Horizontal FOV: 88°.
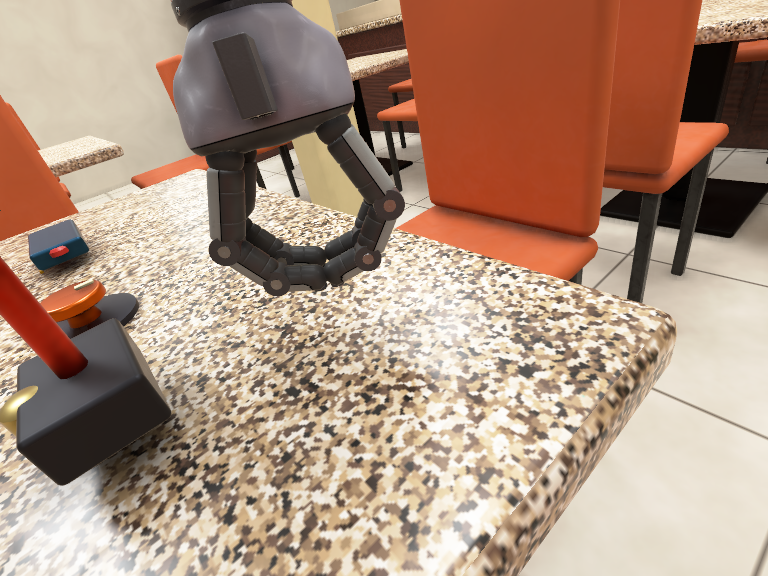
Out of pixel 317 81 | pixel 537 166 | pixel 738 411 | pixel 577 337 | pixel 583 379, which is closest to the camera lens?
pixel 317 81

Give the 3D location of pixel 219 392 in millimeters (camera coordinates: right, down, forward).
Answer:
(-111, 70, 270)

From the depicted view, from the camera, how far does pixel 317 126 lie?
20.4cm

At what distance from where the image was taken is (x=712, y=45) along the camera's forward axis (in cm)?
139.7

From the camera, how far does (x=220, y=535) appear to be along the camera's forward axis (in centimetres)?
18.8

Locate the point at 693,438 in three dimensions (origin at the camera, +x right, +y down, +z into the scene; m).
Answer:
(0.708, 0.344, 0.916)

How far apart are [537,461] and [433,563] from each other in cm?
6.5

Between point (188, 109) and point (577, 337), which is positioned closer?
point (188, 109)

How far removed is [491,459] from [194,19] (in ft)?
0.816

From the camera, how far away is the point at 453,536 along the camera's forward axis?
0.167 metres

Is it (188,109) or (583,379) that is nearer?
(188,109)

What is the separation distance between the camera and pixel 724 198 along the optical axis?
1674 mm

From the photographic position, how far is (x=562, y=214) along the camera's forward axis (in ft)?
2.518

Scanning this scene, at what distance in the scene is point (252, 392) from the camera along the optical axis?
0.864 ft

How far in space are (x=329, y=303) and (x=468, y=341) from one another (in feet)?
0.410

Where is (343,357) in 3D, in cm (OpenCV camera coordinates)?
(-2.8, 4.7, 27.3)

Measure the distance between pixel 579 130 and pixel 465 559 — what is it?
2.270 feet

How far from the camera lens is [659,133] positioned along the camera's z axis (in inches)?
34.51

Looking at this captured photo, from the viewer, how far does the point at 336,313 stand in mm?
318

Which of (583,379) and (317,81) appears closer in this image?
(317,81)

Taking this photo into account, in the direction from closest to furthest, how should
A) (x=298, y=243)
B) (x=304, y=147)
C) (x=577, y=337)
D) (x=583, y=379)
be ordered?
(x=583, y=379)
(x=577, y=337)
(x=298, y=243)
(x=304, y=147)

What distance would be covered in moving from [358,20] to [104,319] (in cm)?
552.7

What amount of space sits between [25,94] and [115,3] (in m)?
1.281
